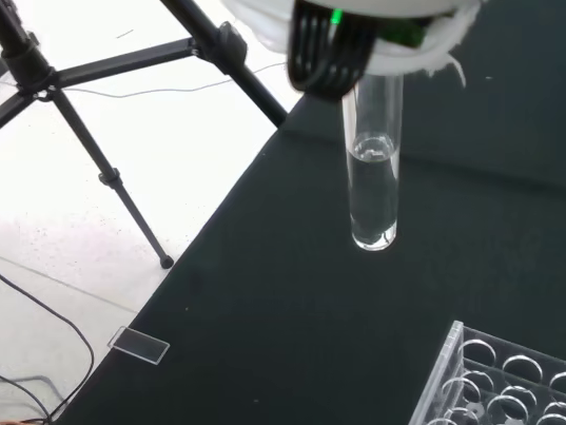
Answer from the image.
Q1. Looking at this photo, what's the depth of the point at (161,373)? [feet] Digits only.
A1. 1.5

Q2. Looking at this photo, what's the depth of the point at (309,410)? [feet] Digits only.
A2. 1.4

Q3. Looking at this photo, what's the depth of the point at (143,302)? [feet] Digits only.
A3. 5.0

Q4. Looking at this photo, what's the depth of the point at (57,40)? [feet] Digits only.
A4. 7.6

Q5. Looking at this photo, what's the depth of the point at (62,272)? [feet] Digits only.
A5. 5.4

Q6. Looking at this photo, what's the depth of the point at (202,175)? [feet] Digits only.
A6. 5.8

Q7. How far away does the point at (508,265) sit from the point where this was shot? [feet] Digits only.
A7. 1.5

